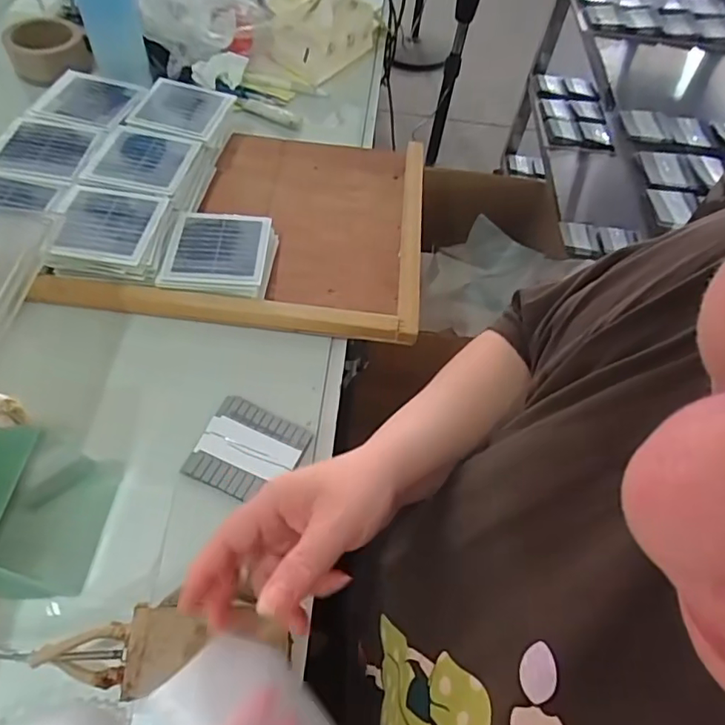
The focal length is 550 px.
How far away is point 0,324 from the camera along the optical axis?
453 mm

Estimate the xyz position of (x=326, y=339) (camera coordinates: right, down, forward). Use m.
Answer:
(-0.035, -0.022, 0.532)

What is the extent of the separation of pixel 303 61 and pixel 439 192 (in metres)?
0.416

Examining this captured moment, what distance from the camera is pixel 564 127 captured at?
1.568 m

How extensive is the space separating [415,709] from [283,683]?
8.2 cm

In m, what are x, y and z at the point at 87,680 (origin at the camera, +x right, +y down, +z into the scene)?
(-0.172, 0.199, 0.341)

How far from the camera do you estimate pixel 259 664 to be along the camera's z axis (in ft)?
0.917

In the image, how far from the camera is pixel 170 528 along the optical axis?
41.7 centimetres

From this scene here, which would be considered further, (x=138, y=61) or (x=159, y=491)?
(x=138, y=61)

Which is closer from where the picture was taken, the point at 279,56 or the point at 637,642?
the point at 637,642

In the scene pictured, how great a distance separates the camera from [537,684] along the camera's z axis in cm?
24.2

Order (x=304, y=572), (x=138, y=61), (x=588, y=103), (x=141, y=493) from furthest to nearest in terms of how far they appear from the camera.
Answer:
(x=588, y=103) → (x=138, y=61) → (x=141, y=493) → (x=304, y=572)

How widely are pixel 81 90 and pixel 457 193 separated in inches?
27.67

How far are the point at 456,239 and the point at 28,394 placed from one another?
2.983ft

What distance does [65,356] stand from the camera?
47.0 cm

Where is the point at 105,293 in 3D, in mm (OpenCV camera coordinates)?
(-248, -66, 526)

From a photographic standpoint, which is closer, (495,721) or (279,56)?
(495,721)

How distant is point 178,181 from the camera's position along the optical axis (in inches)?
22.83

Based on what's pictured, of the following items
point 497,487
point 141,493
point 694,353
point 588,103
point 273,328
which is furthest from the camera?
point 588,103

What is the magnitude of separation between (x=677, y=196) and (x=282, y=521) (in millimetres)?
848

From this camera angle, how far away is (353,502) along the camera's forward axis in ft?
0.989

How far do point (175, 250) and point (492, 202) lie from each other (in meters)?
0.781

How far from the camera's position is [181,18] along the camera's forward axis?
0.760 meters
